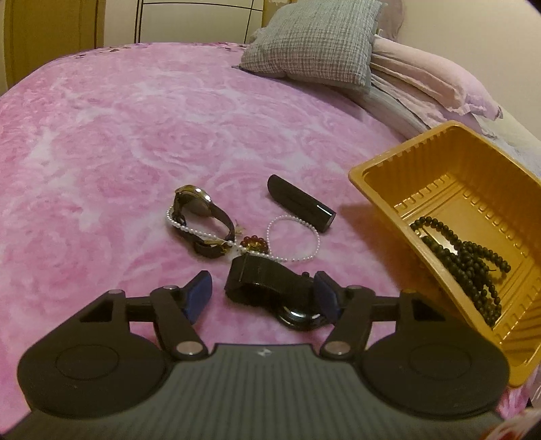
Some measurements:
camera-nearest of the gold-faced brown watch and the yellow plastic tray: the gold-faced brown watch
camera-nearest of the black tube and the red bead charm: the red bead charm
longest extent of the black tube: 8 centimeters
